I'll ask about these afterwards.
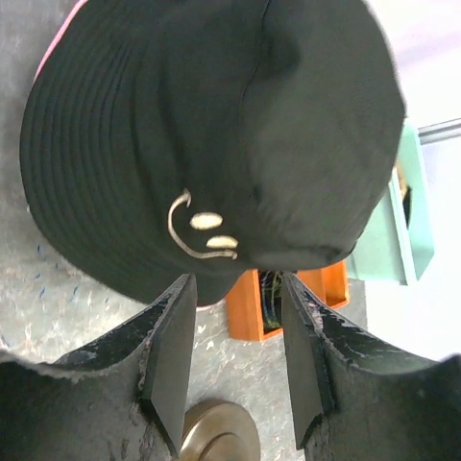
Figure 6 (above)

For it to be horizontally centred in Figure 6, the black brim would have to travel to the right.
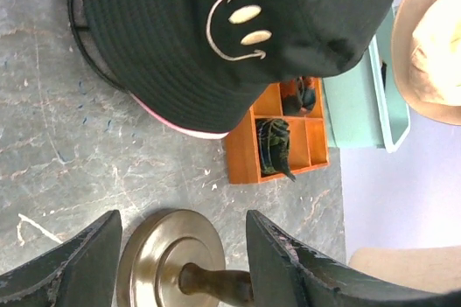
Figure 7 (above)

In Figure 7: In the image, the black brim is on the left.
